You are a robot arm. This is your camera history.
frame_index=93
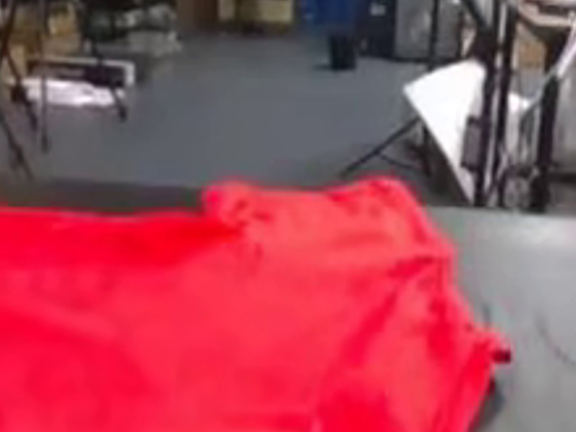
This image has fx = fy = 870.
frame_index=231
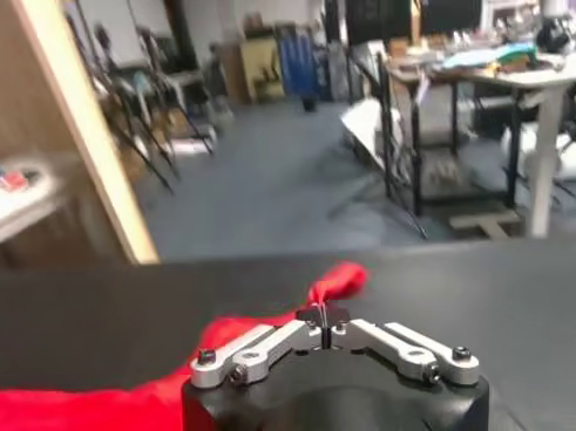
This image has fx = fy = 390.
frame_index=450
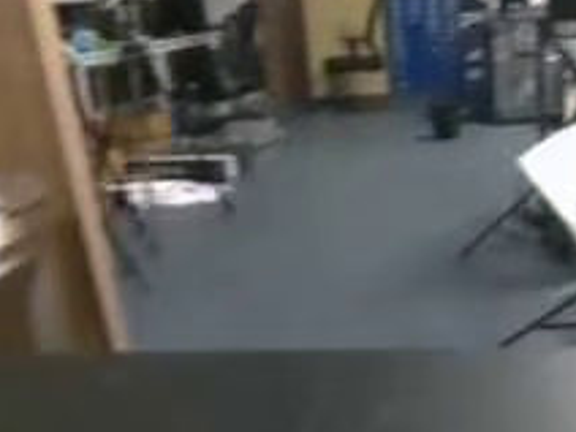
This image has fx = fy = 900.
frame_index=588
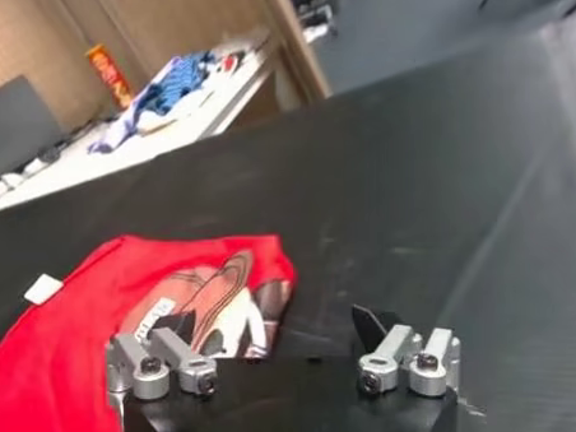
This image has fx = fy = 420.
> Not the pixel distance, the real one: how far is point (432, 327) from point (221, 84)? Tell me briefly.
roughly 97 centimeters
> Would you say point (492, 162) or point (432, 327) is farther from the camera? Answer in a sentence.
The farther one is point (492, 162).
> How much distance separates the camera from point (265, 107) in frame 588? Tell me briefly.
Looks like 120 centimeters.
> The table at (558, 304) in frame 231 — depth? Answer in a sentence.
It's 28 centimeters away.
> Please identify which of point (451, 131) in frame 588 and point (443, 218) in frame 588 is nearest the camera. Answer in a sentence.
Pretty sure it's point (443, 218) in frame 588.
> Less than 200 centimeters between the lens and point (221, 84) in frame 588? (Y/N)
Y.
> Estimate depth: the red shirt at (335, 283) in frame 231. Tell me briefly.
34 centimeters from the camera.
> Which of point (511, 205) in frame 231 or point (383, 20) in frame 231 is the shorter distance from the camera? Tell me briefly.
Point (383, 20) in frame 231, I think.
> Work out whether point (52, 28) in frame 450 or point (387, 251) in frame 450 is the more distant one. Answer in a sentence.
Point (387, 251) in frame 450 is the more distant one.
